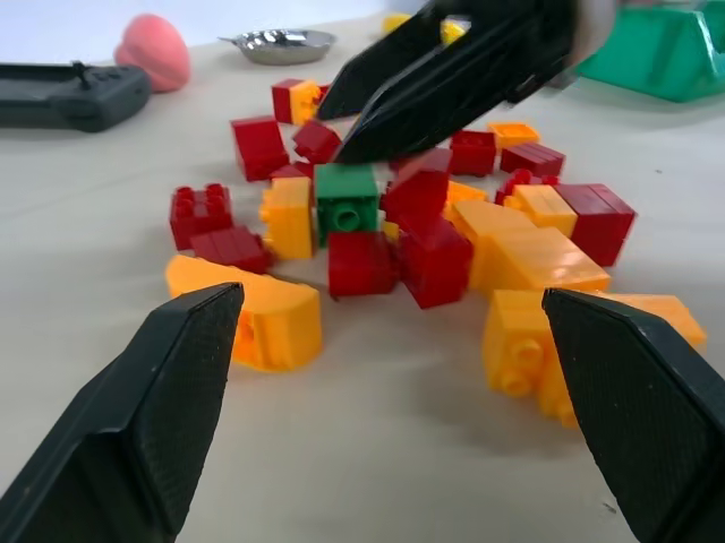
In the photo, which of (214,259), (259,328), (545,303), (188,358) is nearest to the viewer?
(188,358)

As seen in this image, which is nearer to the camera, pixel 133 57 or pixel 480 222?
pixel 480 222

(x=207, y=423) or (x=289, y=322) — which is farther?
(x=289, y=322)

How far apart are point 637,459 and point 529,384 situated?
9.8 cm

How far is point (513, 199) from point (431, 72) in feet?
0.385

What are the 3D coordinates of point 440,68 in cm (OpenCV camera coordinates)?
(2.6, -6.8, 14.6)

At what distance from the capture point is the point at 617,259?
0.258m

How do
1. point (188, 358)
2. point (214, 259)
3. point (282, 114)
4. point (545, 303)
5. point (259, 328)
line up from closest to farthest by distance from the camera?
point (188, 358)
point (545, 303)
point (259, 328)
point (214, 259)
point (282, 114)

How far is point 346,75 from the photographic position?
234 mm

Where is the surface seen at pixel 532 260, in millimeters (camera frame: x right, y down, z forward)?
(73, -5, 193)

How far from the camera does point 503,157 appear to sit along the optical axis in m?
0.329

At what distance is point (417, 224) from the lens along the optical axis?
213 millimetres

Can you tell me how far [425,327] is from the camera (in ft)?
0.681

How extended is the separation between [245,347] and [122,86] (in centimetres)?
36.0

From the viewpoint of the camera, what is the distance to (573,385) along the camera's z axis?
0.087 meters

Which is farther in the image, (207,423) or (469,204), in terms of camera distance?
(469,204)

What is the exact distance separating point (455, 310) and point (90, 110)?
1.211 feet

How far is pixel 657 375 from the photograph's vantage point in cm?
6.5

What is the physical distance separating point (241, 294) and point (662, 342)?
82mm

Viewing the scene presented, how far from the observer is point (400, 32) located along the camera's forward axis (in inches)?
8.43

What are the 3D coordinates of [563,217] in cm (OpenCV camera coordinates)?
(10.1, -2.8, 22.4)

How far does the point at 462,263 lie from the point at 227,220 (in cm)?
13.1

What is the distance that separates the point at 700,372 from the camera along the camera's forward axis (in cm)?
6.4
